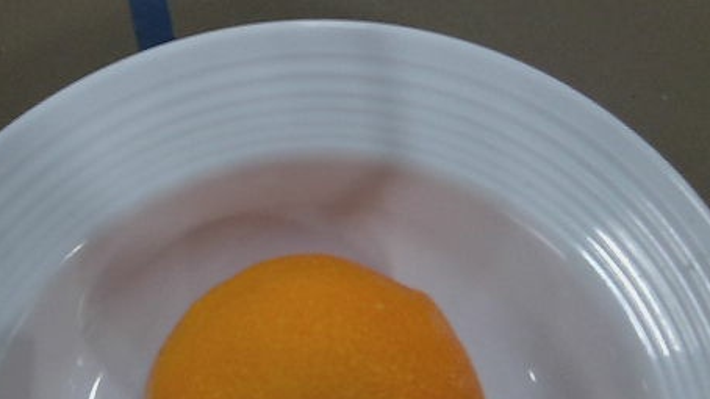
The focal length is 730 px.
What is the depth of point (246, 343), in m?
0.153
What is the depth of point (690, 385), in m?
0.165
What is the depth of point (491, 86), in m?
0.165
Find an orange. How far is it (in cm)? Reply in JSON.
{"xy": [315, 379], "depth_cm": 14.5}
